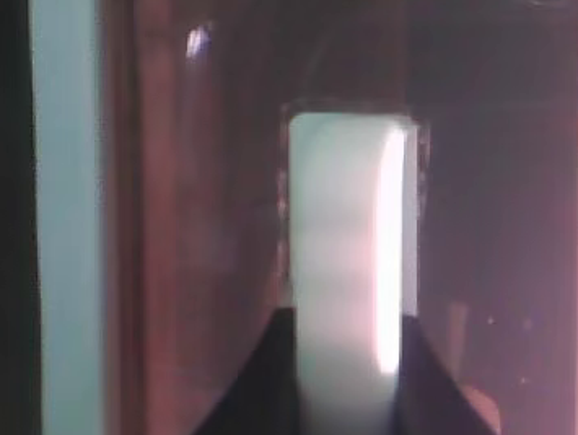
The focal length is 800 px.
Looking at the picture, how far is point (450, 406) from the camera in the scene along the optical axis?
9.1 cm

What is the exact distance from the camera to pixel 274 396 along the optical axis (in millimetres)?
94

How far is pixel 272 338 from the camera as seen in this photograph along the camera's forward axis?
0.11 m

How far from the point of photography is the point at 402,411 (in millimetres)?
92

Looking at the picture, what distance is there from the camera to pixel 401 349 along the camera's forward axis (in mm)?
103

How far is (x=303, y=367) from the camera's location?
96mm

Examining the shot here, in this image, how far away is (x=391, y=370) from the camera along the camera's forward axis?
0.10m

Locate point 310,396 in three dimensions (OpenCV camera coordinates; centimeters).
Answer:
(0.3, 2.1, 9.6)

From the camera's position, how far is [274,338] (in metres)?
0.11

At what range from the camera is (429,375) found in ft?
0.32
